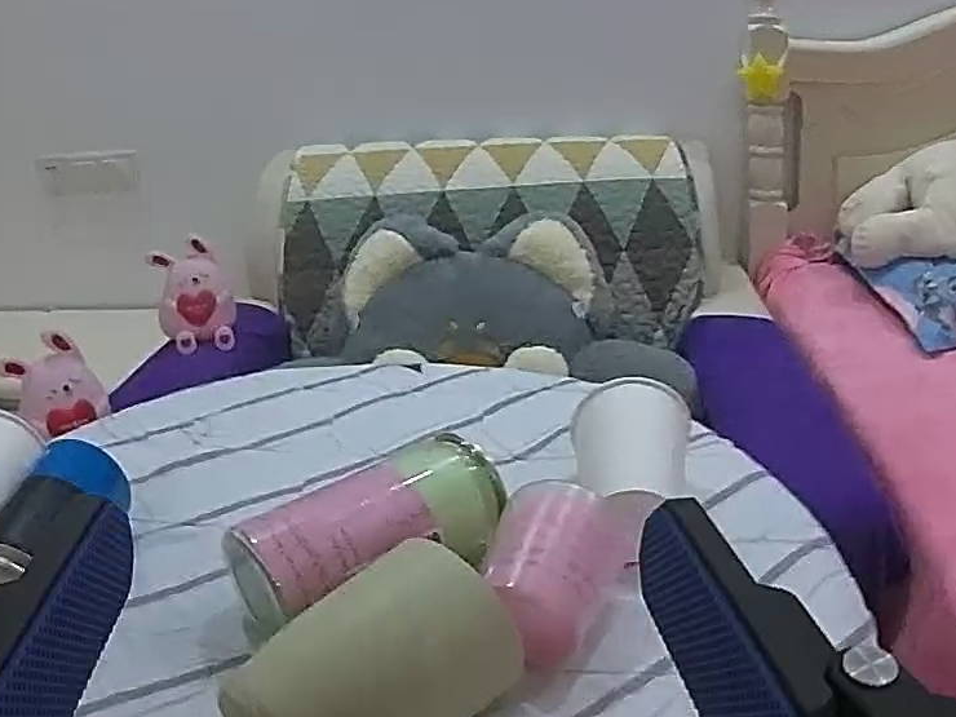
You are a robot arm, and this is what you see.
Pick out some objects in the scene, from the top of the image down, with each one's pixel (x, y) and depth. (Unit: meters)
- gray plush toy: [534, 296]; 1.085 m
- pink bunny toy: [197, 305]; 1.119 m
- white paper cup: [629, 438]; 0.406 m
- blue-lidded jar: [85, 467]; 0.429 m
- pink plastic cup: [557, 552]; 0.327 m

